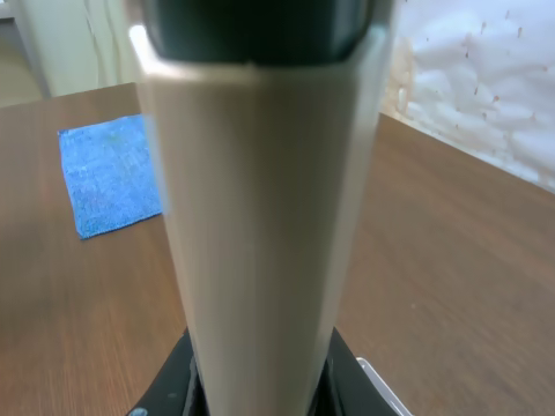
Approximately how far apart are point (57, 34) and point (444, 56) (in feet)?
4.101

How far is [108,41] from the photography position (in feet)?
4.313

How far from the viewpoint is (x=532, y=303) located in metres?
0.322

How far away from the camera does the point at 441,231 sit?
39.6 cm

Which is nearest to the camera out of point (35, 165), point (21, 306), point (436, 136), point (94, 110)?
point (21, 306)

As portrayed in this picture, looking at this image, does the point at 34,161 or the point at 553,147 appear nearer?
the point at 553,147

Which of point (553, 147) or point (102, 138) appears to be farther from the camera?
point (102, 138)

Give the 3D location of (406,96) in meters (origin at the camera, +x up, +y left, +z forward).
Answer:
(0.172, -0.198, 0.596)

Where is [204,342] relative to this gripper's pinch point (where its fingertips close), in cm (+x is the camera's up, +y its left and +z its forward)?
(1.2, 0.8, -3.2)

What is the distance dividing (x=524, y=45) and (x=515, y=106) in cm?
6.7

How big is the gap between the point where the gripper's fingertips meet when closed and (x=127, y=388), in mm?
211

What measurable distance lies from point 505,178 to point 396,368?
31.8 centimetres

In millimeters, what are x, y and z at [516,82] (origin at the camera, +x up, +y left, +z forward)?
(146, -278, 456)

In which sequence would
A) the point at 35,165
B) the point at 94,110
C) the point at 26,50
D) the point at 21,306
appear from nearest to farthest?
the point at 21,306, the point at 35,165, the point at 94,110, the point at 26,50

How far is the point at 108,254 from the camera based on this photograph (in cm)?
37.0

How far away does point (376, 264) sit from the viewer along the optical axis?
36.0 centimetres

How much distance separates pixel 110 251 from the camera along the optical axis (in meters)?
0.373

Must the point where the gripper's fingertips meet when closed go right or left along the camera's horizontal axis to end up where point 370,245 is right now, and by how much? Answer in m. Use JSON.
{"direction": "right", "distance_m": 0.096}

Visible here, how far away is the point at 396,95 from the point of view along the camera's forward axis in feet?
2.016

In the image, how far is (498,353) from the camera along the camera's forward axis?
11.19 inches

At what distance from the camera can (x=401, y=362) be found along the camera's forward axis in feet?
0.914

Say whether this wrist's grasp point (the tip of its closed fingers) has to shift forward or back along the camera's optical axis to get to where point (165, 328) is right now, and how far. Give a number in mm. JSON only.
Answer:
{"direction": "forward", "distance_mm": 202}

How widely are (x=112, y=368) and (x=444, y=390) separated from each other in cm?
23.5

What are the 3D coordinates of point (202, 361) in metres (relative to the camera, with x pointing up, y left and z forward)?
(-0.028, 0.014, 0.069)

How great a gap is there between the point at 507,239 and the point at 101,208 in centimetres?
43.4

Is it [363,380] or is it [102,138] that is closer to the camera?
[363,380]

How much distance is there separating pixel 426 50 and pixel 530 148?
0.195 metres
